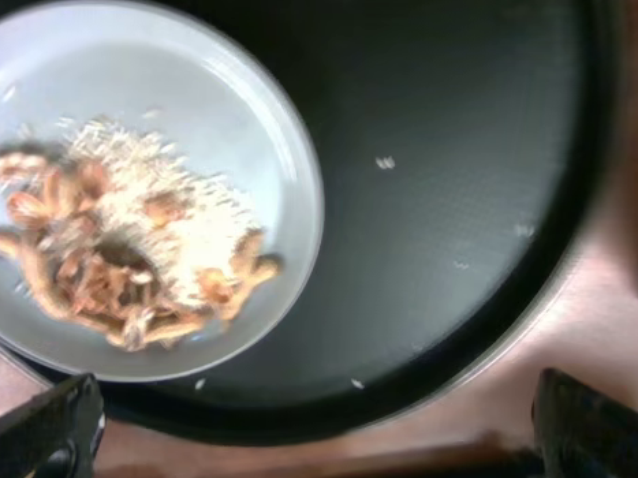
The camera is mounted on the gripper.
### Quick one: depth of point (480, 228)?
264 millimeters

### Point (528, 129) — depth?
249 millimeters

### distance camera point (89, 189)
221 millimeters

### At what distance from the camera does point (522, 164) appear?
255 millimeters

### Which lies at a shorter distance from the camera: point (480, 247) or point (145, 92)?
Point (145, 92)

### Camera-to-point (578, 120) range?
250 millimeters

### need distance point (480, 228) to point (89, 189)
216 millimeters

